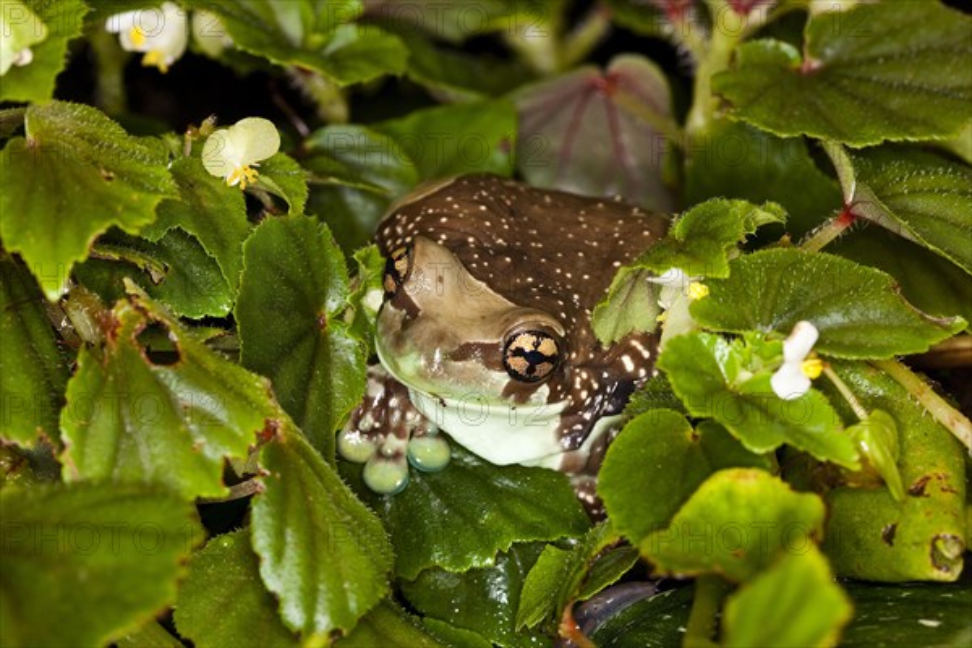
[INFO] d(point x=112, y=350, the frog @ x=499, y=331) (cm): 5.4
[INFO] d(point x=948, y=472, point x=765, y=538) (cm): 3.5
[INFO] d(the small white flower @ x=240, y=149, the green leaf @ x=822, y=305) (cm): 8.8
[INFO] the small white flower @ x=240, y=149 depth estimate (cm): 26.9
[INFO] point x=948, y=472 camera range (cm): 26.1
